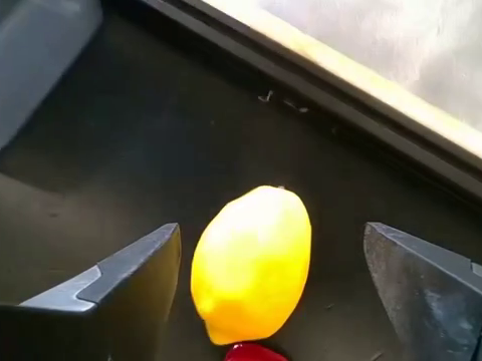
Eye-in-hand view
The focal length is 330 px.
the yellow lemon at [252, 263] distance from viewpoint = 0.121 m
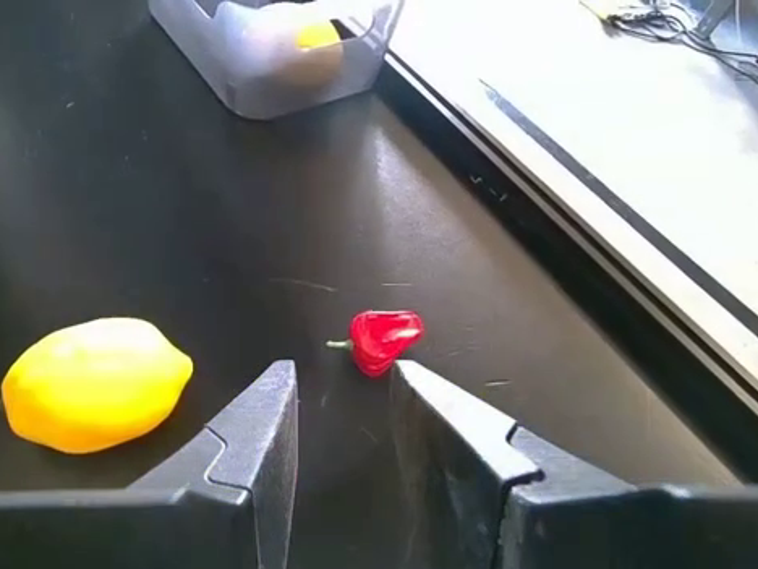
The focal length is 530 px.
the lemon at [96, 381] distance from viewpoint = 0.192 m
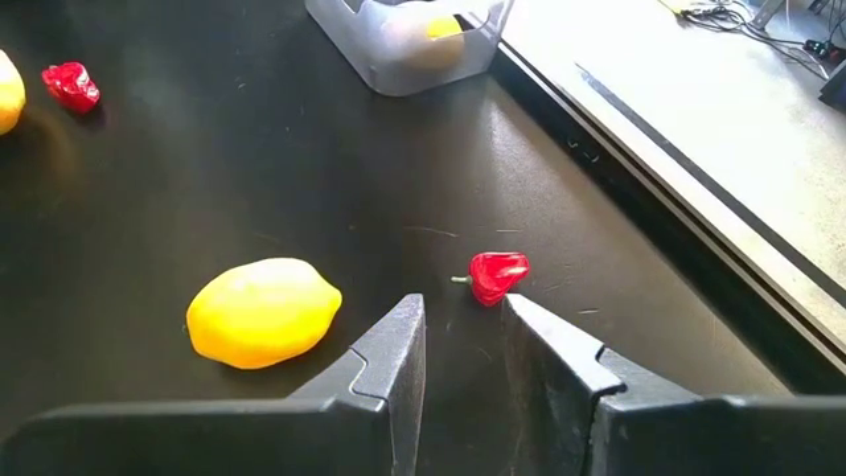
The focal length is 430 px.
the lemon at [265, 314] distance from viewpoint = 0.192 m
